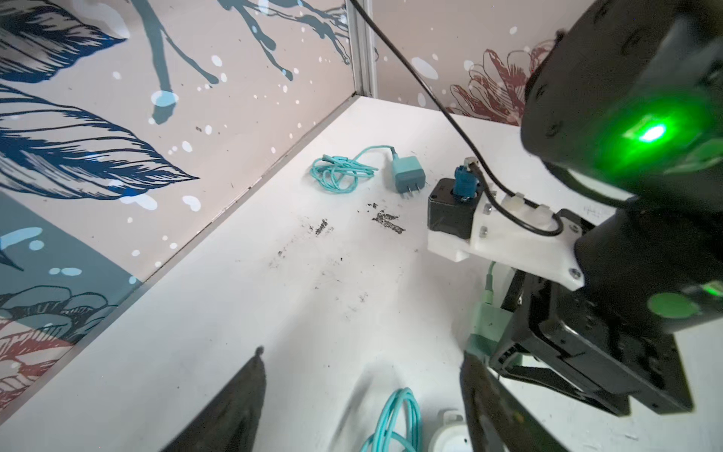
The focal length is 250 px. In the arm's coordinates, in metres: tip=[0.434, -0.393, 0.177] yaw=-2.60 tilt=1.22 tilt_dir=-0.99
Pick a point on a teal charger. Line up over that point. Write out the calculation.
Teal charger: at (409, 178)
Where the gripper would land: (379, 419)
Offset right in the picture ~ 0.059 m
Offset up in the picture ~ 0.256 m
Picture right, in the arm's axes = (cos(yaw), sin(yaw)) = (cos(-2.60), sin(-2.60)) = (-0.857, -0.516)
Picture up, in the arm's axes = (-sin(yaw), cos(yaw)) = (0.516, -0.857)
Move = offset right * picture right + offset up * picture up = 0.059 * (-0.857, -0.516) + 0.256 * (0.516, -0.857) = (0.082, -0.250) m
Goal = tip + move = (0.434, -0.393) + (0.082, -0.250) = (0.516, -0.643) m
Distance to move = sqrt(0.082**2 + (-0.250)**2) = 0.263 m
Already lined up (within 0.02 m)? 0.263 >= 0.02, so no
